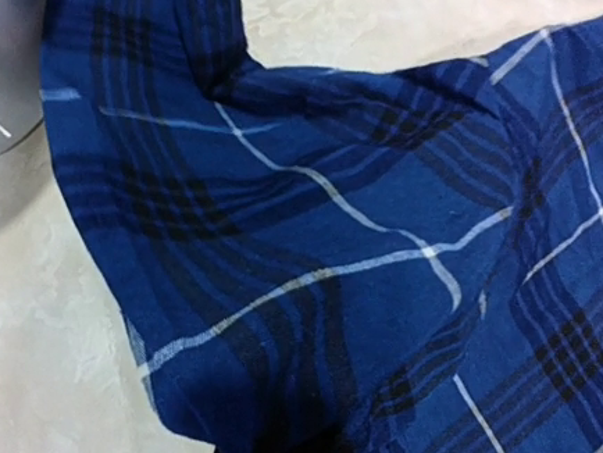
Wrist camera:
Please report the distance between the lens and pixel (475, 52).
Answer: 27.8 cm.
What's the distance from my viewpoint to pixel (125, 393)?
Answer: 20.7 cm.
I want the depth gap: how far behind pixel (241, 448) is pixel (113, 367)?
Answer: 12.6 cm.
